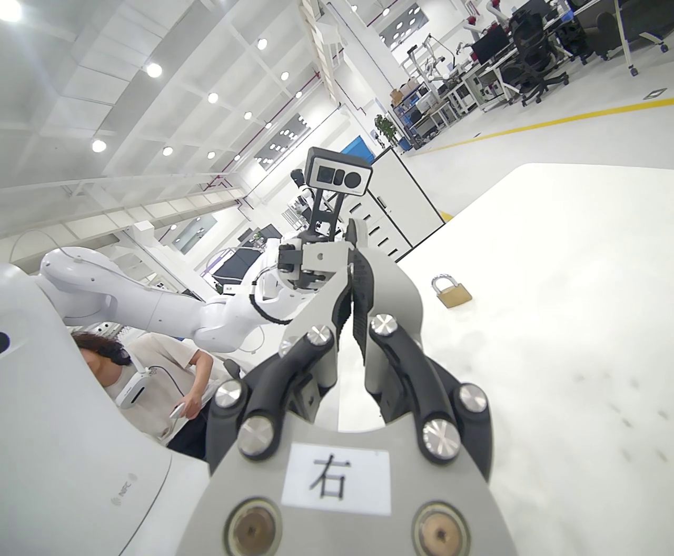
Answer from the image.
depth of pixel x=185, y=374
about 123.0 centimetres
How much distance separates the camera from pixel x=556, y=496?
about 16.4 centimetres
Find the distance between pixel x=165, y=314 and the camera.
about 50.2 centimetres
